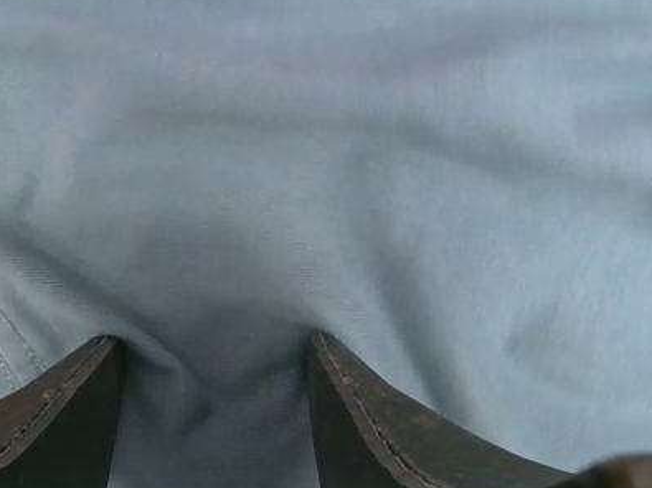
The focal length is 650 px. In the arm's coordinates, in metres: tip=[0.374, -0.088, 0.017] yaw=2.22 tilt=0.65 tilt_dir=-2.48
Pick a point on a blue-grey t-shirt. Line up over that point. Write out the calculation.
Blue-grey t-shirt: at (367, 119)
Going straight down, the gripper lands at: (214, 342)
Error right in the picture ~ 0.034 m
Error up in the picture ~ 0.051 m
Picture right, in the arm's axes = (cos(yaw), sin(yaw)) = (cos(2.22), sin(2.22)) = (-0.605, 0.797)
Picture up, in the arm's axes = (-sin(yaw), cos(yaw)) = (-0.797, -0.605)
Move = error right * picture right + error up * picture up = 0.034 * (-0.605, 0.797) + 0.051 * (-0.797, -0.605) = (-0.061, -0.004) m
Target = tip + move = (0.374, -0.088) + (-0.061, -0.004) = (0.313, -0.092) m
Length of the move = sqrt((-0.061)**2 + (-0.004)**2) = 0.061 m
Lined up before moving (within 0.02 m)? 0.061 >= 0.02, so no
